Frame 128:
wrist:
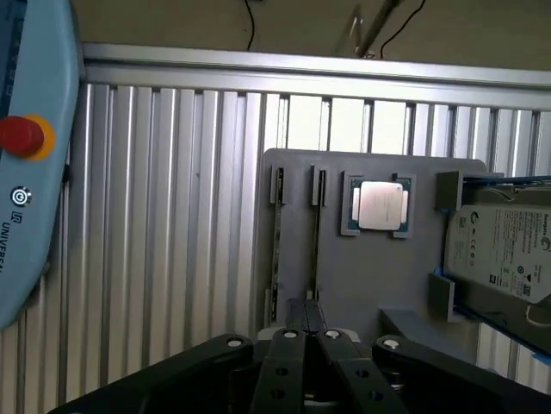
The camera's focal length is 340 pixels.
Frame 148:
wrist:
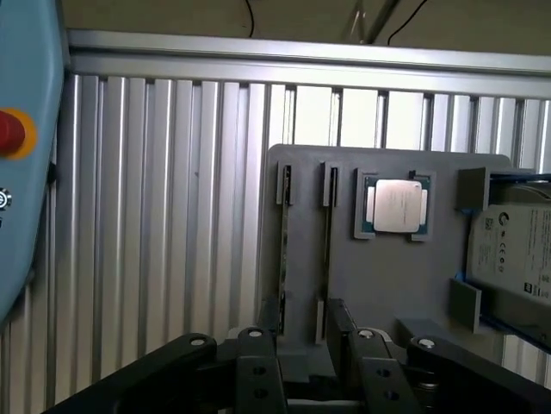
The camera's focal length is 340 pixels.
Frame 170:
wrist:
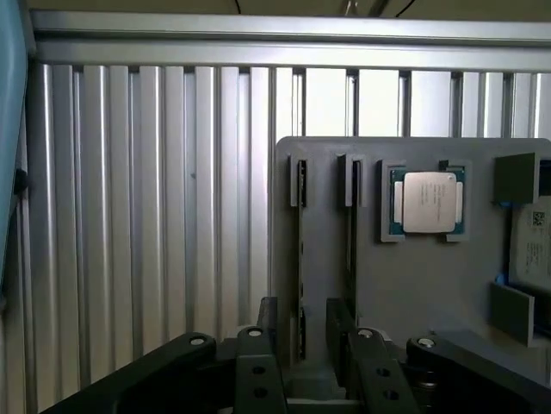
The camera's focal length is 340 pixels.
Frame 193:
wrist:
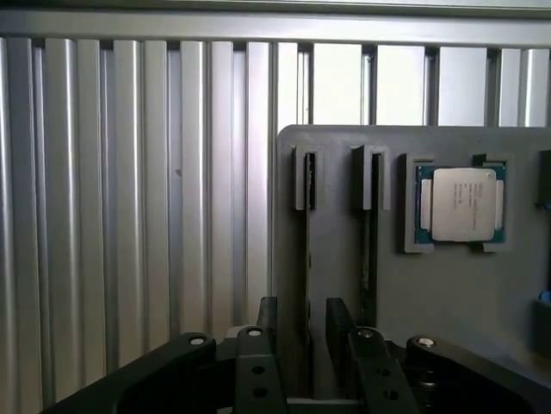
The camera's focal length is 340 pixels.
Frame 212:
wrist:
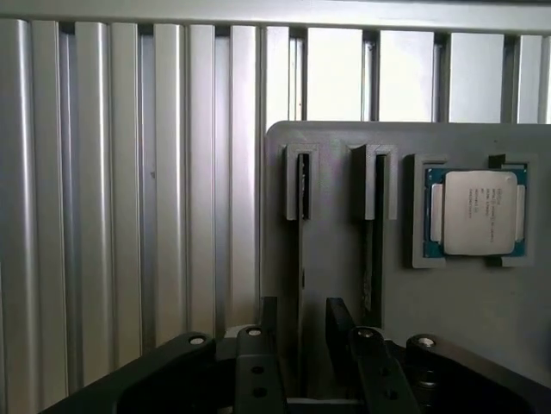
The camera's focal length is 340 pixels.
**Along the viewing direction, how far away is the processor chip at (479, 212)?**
168 mm

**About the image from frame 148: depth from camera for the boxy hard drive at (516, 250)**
229 mm

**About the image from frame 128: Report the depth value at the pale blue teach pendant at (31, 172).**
275 mm

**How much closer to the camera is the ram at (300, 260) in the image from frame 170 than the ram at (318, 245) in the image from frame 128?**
85 mm

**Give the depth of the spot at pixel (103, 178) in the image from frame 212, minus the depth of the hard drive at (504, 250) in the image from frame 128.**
-53 mm

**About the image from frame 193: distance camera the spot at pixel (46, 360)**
212 mm

